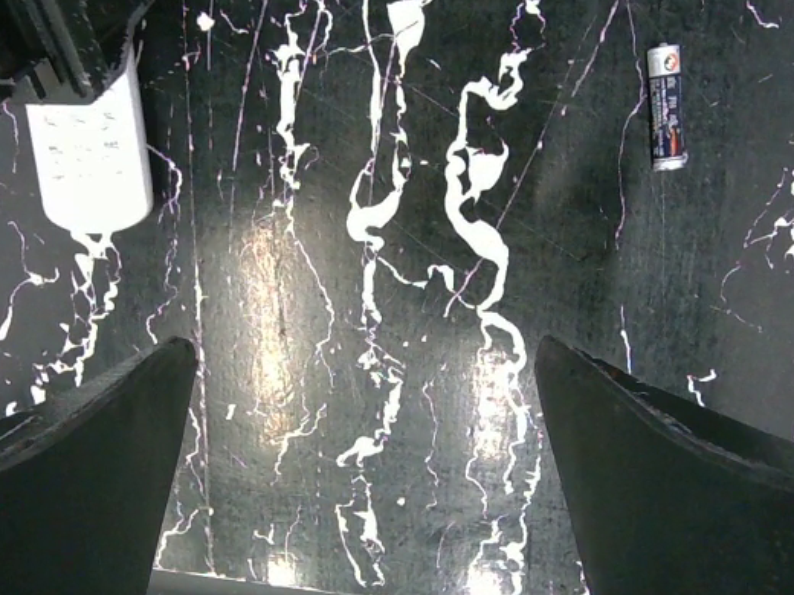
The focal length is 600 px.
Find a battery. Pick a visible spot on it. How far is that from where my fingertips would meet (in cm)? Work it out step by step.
Where the fingertips would meet: pixel (365, 356), depth ≈ 14.9 cm
Battery: pixel (669, 156), depth ≈ 20.9 cm
Ahead = object depth - fingertip depth = 20.9 - 14.9 = 6.0 cm
Right of the fingertips ≈ 10.6 cm
Down from the fingertips ≈ -6.2 cm
Straight-line distance = sqrt(ahead^2 + right^2 + down^2) = sqrt(6.0^2 + 10.6^2 + (-6.2)^2) = 13.7 cm
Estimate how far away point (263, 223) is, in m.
0.250
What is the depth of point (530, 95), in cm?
22.1
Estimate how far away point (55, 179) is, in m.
0.236
